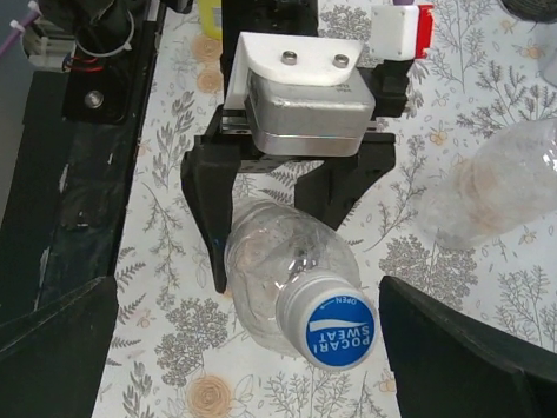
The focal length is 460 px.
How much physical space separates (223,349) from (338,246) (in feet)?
0.830

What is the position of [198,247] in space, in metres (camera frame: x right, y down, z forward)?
(-0.078, 0.038, 0.444)

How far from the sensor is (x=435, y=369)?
0.343 ft

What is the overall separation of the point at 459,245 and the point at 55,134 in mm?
417

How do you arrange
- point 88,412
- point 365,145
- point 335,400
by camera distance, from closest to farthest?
point 88,412
point 365,145
point 335,400

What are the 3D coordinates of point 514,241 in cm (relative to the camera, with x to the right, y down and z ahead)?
(22.2, 3.1, 44.7)

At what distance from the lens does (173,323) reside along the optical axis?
425mm

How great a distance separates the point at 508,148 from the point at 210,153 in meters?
0.195

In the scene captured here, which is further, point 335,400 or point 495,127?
point 495,127

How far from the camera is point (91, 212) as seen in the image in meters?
0.456

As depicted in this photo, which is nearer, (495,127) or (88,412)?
(88,412)

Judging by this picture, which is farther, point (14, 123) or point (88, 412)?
point (14, 123)

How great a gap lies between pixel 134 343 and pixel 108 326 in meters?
0.306

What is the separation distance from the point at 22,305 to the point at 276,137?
378mm

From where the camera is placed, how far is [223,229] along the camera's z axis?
0.261 meters

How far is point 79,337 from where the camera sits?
0.371ft

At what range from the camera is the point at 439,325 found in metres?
0.102

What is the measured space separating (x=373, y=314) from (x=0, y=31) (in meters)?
0.550

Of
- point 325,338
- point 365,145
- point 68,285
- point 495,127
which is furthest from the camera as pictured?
point 495,127

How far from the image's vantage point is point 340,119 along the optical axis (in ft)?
0.551

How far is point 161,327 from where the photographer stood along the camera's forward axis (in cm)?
42.4

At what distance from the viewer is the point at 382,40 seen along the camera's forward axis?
0.175m

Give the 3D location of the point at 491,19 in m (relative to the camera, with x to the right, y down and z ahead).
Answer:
(0.227, -0.202, 0.512)
